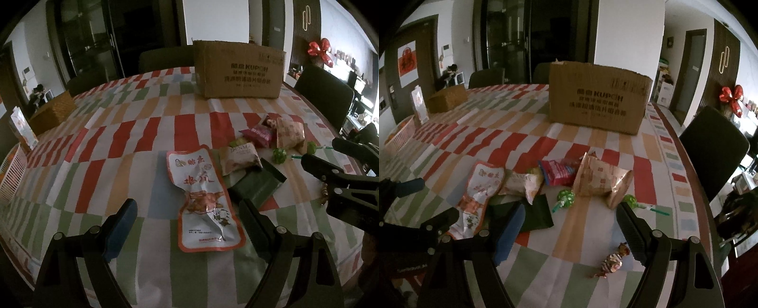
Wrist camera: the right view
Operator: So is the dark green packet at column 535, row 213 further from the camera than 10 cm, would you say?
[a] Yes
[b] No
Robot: [a]
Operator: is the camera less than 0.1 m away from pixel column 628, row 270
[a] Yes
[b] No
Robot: [b]
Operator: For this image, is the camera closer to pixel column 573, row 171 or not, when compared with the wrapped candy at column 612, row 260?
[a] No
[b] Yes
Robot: [a]
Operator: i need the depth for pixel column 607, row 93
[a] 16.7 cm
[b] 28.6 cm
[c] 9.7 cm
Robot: [b]
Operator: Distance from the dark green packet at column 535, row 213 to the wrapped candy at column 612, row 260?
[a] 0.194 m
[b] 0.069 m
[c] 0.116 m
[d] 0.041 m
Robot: [c]
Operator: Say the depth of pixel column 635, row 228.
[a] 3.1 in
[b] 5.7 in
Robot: [a]
